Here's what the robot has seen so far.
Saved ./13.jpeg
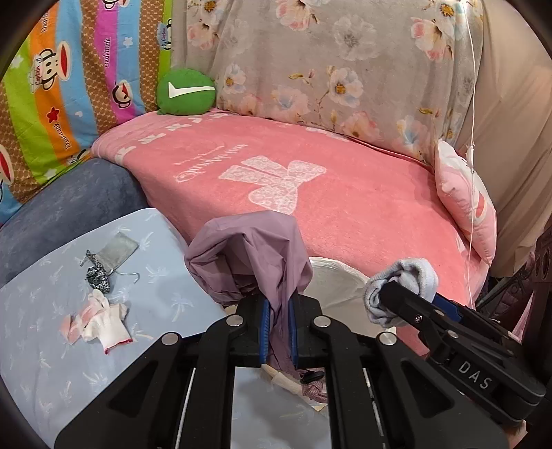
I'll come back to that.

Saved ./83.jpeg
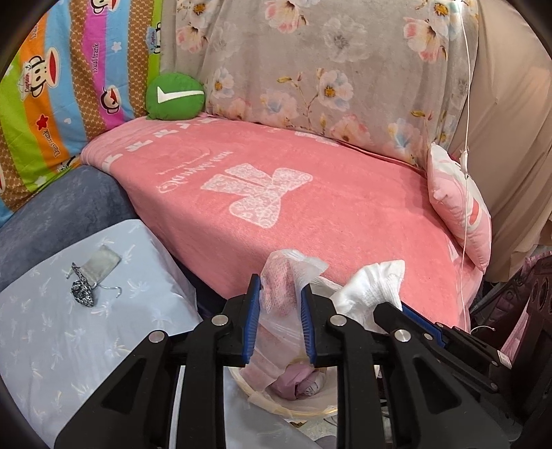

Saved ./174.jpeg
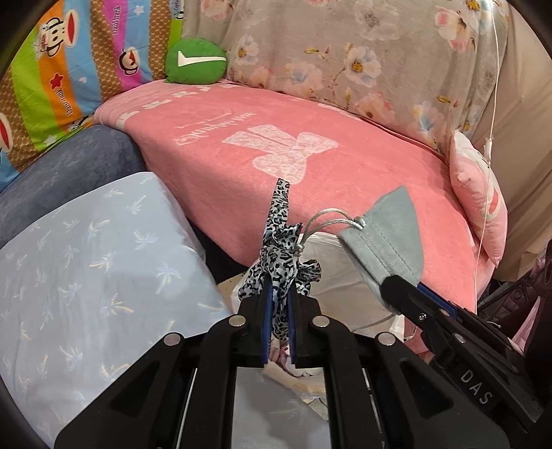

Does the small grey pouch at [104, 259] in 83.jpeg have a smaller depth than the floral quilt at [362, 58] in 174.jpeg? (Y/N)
Y

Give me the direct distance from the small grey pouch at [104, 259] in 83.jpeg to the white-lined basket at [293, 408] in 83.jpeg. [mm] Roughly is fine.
Approximately 477 mm

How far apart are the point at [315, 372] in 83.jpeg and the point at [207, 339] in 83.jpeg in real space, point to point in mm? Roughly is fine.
Approximately 397 mm

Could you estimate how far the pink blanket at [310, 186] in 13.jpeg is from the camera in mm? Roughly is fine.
Approximately 523 mm

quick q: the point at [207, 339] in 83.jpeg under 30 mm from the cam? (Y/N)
N

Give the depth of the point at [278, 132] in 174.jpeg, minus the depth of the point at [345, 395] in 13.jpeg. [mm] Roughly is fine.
483 mm

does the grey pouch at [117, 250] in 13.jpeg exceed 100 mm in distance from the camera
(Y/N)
Y

